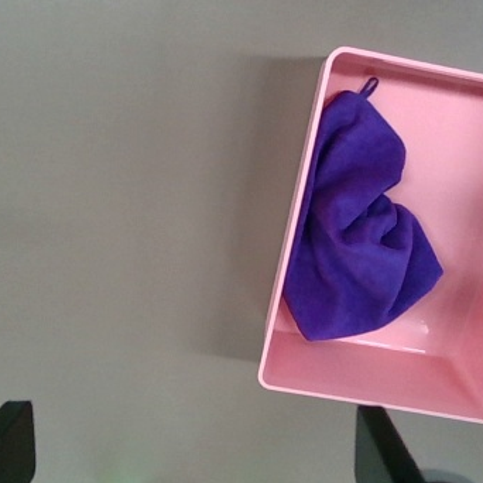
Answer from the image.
[request] How far should I advance the hand so its fingertips are level with the purple cloth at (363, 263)? In inches, please.
[reply] About 14.6 inches.
[request] left or right of the gripper, the purple cloth?
[reply] Right.
